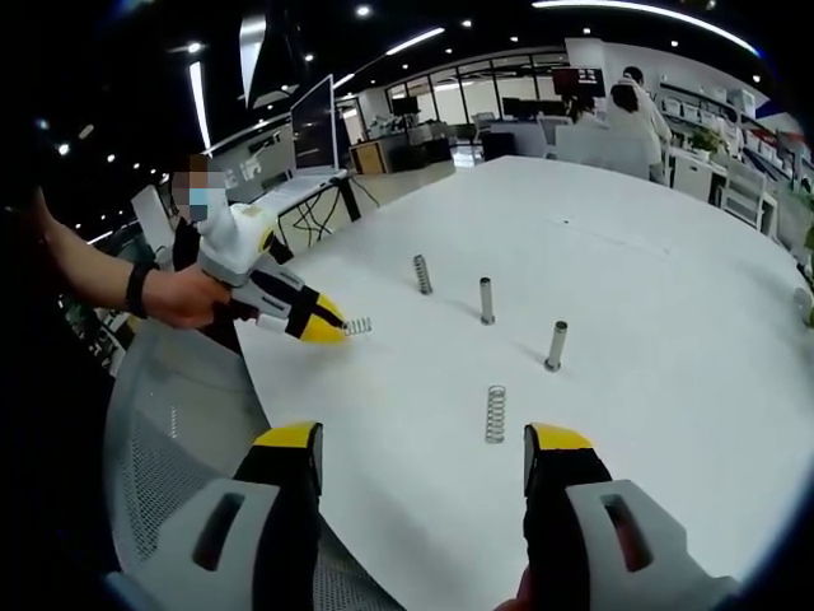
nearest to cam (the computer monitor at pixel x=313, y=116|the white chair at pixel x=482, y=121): the computer monitor
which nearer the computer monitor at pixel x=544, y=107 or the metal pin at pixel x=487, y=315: the metal pin
